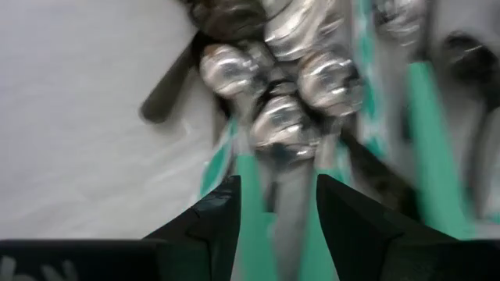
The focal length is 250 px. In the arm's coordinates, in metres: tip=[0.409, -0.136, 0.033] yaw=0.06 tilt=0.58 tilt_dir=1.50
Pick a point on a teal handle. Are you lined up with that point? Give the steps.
Teal handle: pixel (443, 206)
Where the gripper would land: (266, 190)
Error right in the image: about 0.087 m
Error up in the image: about -0.009 m
Image right, in the arm's axes = (cos(yaw), sin(yaw)) = (cos(0.06), sin(0.06)) = (0.998, 0.060)
Image up, in the arm's axes = (-sin(yaw), cos(yaw)) = (-0.060, 0.998)
Move = error right * image right + error up * image up = 0.087 * (0.998, 0.060) + (-0.009) * (-0.060, 0.998) = (0.087, -0.004) m
New position = tip + move = (0.409, -0.136) + (0.087, -0.004) = (0.496, -0.140) m
Distance to move = sqrt(0.087^2 + (-0.004)^2) = 0.087 m
Lined up (within 0.02 m)? 0.087 >= 0.02, so no
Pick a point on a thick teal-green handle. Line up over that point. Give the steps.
Thick teal-green handle: pixel (254, 244)
Where the gripper would land: (266, 190)
Error right in the image: about -0.008 m
Error up in the image: about -0.026 m
Image right, in the arm's axes = (cos(yaw), sin(yaw)) = (cos(0.06), sin(0.06)) = (0.998, 0.060)
Image up, in the arm's axes = (-sin(yaw), cos(yaw)) = (-0.060, 0.998)
Move = error right * image right + error up * image up = -0.008 * (0.998, 0.060) + (-0.026) * (-0.060, 0.998) = (-0.006, -0.026) m
New position = tip + move = (0.409, -0.136) + (-0.006, -0.026) = (0.403, -0.162) m
Distance to move = sqrt((-0.006)^2 + (-0.026)^2) = 0.027 m
Lined up already (within 0.02 m)? 0.027 >= 0.02, so no
